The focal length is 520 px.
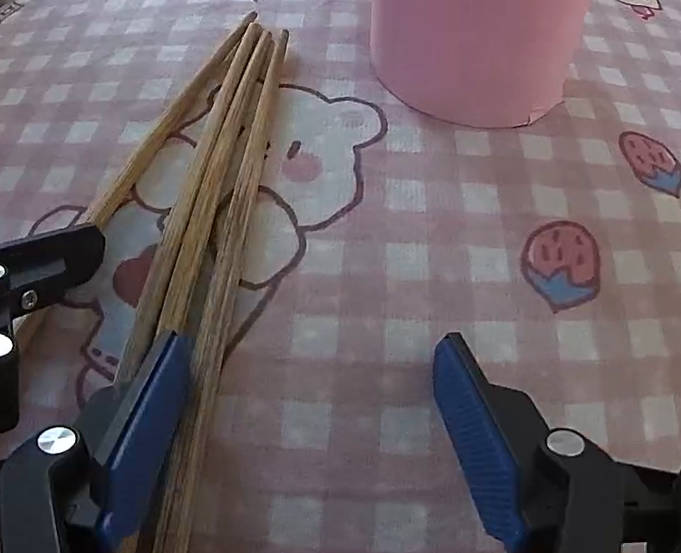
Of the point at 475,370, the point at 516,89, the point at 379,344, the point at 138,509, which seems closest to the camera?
the point at 138,509

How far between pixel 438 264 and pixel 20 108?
177mm

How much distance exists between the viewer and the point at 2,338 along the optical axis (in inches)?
3.08

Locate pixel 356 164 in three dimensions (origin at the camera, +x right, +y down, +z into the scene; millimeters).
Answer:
(5, -35, 161)

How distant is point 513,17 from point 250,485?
0.144 m

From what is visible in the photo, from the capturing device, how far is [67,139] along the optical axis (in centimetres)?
16.8

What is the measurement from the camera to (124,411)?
0.279 ft

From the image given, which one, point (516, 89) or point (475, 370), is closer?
point (475, 370)

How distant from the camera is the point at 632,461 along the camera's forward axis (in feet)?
0.369

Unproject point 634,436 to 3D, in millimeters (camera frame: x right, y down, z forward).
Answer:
(77, 44, 116)

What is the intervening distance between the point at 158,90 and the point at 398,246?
11.2 centimetres

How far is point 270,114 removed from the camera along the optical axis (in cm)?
17.0

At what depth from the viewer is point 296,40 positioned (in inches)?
7.72

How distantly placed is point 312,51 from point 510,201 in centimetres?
10.0

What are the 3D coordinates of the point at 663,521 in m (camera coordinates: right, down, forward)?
(0.053, 0.042, 0.066)

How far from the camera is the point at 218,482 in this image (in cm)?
11.3

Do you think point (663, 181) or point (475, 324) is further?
point (663, 181)

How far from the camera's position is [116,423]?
81 millimetres

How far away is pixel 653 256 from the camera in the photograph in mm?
143

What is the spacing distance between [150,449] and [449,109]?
0.459 feet

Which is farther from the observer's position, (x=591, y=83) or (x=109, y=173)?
(x=591, y=83)

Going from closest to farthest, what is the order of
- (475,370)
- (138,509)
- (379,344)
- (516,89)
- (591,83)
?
(138,509) → (475,370) → (379,344) → (516,89) → (591,83)

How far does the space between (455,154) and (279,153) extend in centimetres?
5.8
